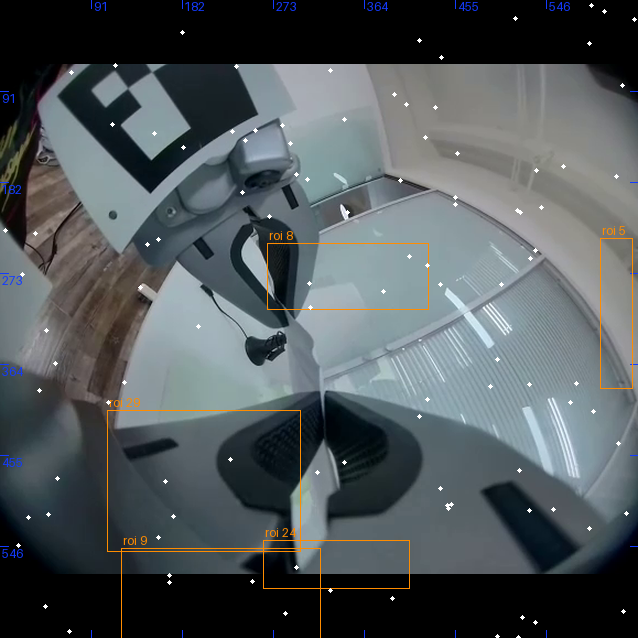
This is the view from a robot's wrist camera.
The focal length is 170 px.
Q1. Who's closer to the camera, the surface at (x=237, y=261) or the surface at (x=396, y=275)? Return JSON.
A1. {"answer": "surface at (x=237, y=261)"}

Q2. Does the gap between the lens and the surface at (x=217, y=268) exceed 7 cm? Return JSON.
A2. {"answer": true}

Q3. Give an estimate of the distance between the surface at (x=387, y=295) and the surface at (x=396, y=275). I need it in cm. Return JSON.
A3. {"answer_cm": 11.9}

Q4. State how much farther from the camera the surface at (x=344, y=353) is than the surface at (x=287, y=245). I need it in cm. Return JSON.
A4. {"answer_cm": 48.8}

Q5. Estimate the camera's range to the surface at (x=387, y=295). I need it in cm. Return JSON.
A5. {"answer_cm": 64.6}

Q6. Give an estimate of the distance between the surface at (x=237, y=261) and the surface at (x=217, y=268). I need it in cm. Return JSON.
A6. {"answer_cm": 1.4}

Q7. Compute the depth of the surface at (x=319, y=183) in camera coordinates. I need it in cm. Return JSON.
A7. {"answer_cm": 134.7}

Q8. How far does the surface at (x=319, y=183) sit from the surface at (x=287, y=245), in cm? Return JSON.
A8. {"answer_cm": 177.5}

